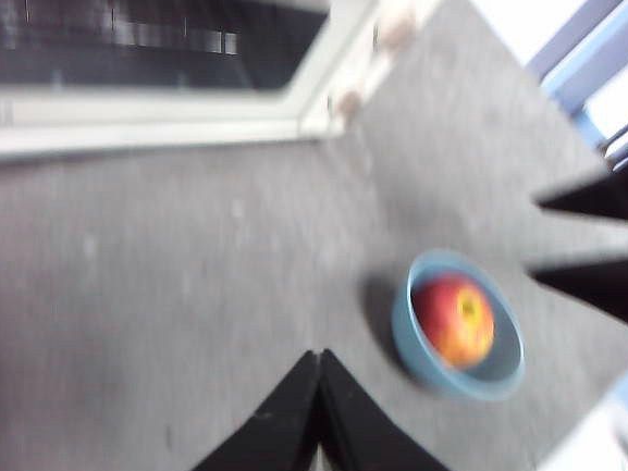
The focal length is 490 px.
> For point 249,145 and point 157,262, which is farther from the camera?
Point 249,145
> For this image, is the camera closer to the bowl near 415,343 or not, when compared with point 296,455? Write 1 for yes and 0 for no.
0
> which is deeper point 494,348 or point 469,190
Point 469,190
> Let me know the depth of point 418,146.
64.2 cm
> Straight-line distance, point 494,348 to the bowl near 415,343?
9.8 cm
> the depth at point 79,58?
30.3 cm
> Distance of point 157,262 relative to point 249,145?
16.9 cm
